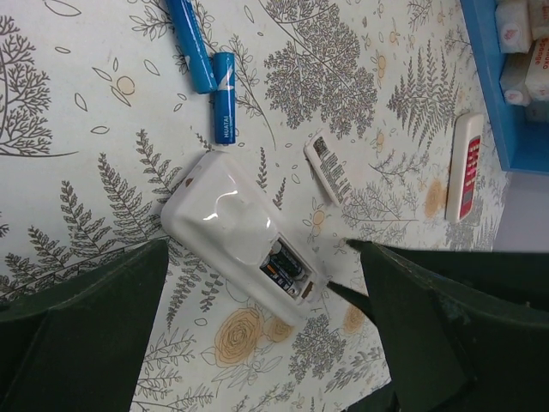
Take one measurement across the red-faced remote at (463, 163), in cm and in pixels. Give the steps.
Physical size ~ 13.3 cm
Edges: (457, 222), (470, 112)
Size in the image = sqrt((470 - 457)**2 + (222 - 112)**2) = 111 px
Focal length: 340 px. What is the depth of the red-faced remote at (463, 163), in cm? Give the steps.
Depth = focal length * physical size / size in the image = 340 * 13.3 / 111 = 40.7 cm
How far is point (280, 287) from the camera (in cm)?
20.1
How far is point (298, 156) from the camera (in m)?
0.219
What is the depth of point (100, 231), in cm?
14.4
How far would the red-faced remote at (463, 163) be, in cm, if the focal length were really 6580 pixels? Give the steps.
Depth = focal length * physical size / size in the image = 6580 * 13.3 / 111 = 788.4 cm
